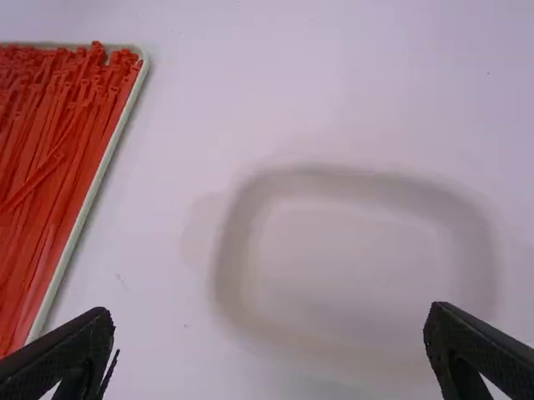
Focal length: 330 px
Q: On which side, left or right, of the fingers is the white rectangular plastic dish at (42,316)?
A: left
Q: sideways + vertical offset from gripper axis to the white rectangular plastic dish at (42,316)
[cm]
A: left by 19.1 cm, then down by 13.1 cm
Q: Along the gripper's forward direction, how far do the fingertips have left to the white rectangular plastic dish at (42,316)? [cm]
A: 13.2 cm
